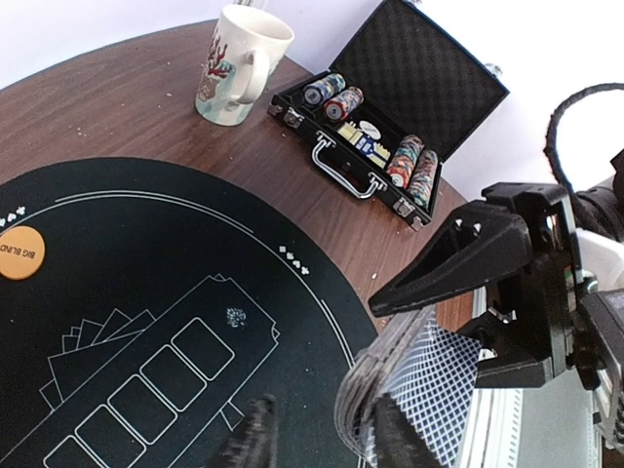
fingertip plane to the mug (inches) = 11.6
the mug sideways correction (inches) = left by 3.2
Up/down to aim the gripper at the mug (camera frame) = up
